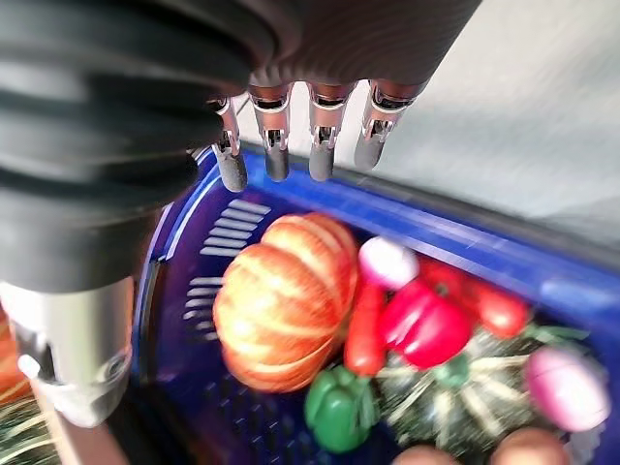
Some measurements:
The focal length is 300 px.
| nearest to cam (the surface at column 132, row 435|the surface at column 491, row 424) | surface at column 132, row 435 |
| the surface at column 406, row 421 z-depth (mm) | 365 |
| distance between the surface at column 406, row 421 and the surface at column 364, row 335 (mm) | 113 |
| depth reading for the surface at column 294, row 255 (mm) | 354 |
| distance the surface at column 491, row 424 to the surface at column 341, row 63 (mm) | 395 |
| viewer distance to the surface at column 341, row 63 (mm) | 81 |
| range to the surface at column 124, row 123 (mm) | 46 |
